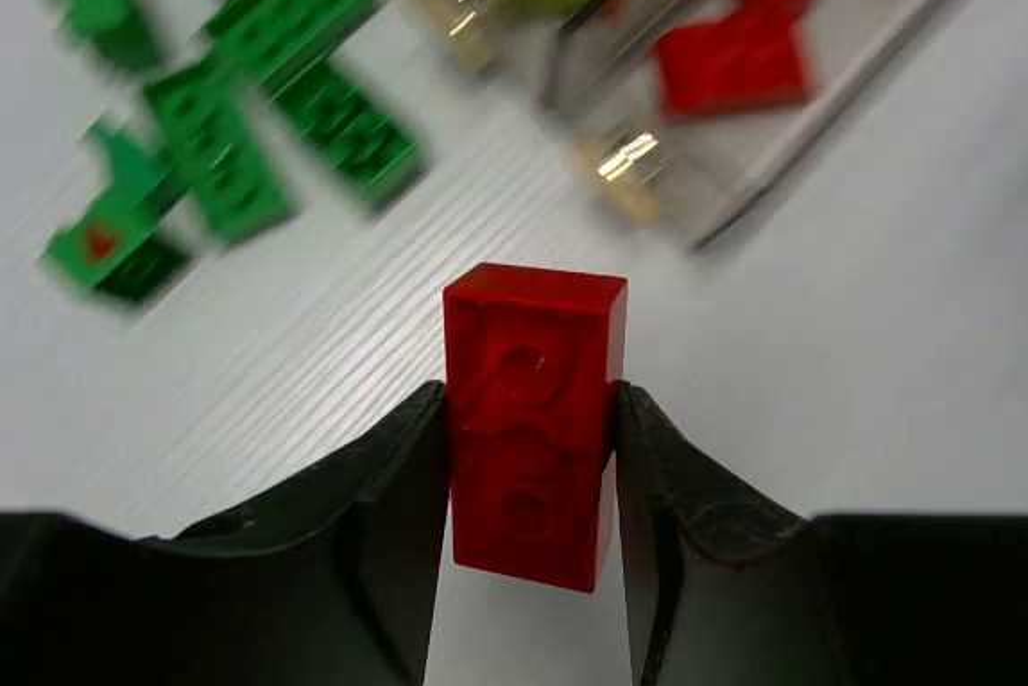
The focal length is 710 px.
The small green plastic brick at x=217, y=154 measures 3 centimeters across.
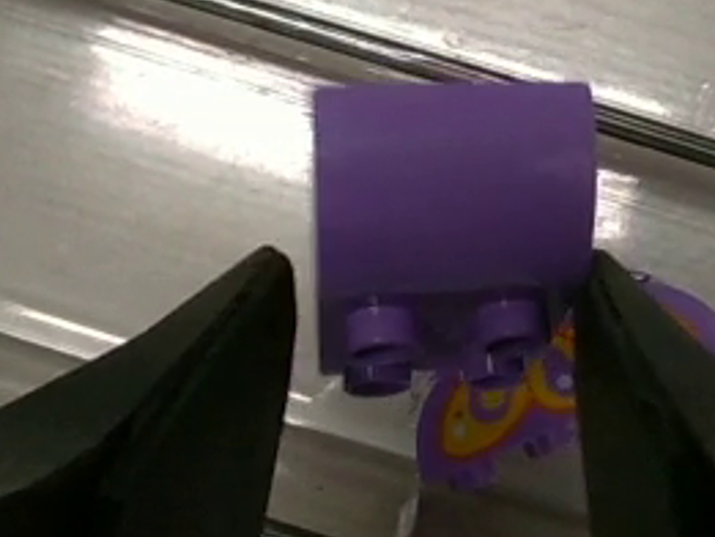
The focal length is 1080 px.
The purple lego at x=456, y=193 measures 3 centimeters across.
